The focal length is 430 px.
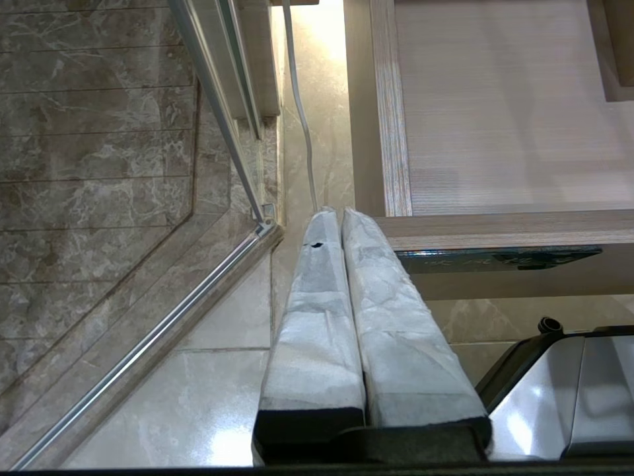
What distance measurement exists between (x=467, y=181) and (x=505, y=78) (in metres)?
0.101

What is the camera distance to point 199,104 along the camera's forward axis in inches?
22.98

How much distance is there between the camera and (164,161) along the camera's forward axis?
0.557 metres

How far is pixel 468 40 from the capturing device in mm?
378

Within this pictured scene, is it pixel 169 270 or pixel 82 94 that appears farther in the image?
pixel 82 94

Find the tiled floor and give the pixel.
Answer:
(195,397)

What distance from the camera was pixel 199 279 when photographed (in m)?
0.501

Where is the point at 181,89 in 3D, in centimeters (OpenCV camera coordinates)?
(-18.6, -20.3, 58.5)

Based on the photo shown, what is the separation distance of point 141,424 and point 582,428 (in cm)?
43.3

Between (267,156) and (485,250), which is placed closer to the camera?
(485,250)

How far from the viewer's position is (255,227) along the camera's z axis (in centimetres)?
51.8

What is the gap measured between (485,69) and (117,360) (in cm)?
47.4

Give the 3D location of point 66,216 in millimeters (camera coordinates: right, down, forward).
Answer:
(-315, -27, 527)

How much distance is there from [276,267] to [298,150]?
6.38 inches

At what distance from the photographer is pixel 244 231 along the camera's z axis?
51.8 centimetres

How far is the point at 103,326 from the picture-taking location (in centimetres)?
49.2

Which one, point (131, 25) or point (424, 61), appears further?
point (131, 25)

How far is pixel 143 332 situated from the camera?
0.483 meters
